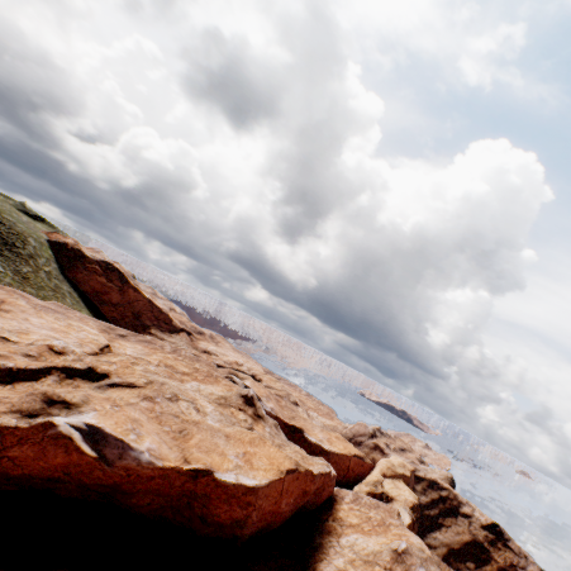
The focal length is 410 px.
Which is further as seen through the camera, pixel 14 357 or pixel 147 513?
pixel 14 357

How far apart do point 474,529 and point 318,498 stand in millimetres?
34140

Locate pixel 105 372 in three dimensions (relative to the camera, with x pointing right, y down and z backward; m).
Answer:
(-16.40, 8.43, -38.95)

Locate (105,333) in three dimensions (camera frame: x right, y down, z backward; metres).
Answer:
(-22.89, 6.74, -55.02)

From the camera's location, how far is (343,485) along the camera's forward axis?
6345cm

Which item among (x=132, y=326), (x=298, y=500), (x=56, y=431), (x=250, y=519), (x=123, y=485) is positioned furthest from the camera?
(x=132, y=326)

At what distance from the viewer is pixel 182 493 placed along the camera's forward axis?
3114cm

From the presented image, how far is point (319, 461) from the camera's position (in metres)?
48.3

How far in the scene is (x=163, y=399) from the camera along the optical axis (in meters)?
39.2

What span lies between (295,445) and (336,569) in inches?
827

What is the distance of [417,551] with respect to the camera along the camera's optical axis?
40162 mm

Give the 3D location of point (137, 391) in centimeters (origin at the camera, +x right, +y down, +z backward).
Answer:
(-1326, 997, -3770)

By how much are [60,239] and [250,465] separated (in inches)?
2096

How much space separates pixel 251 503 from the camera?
107ft

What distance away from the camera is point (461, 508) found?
65.0 meters

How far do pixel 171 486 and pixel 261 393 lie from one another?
35121mm

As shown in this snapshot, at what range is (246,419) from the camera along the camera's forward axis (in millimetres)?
50089

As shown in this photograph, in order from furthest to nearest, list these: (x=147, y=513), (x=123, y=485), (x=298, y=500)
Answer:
(x=298, y=500), (x=147, y=513), (x=123, y=485)

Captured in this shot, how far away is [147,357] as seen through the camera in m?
55.1

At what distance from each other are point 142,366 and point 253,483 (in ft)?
59.1

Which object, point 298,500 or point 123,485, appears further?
point 298,500

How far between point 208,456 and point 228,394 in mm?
20797
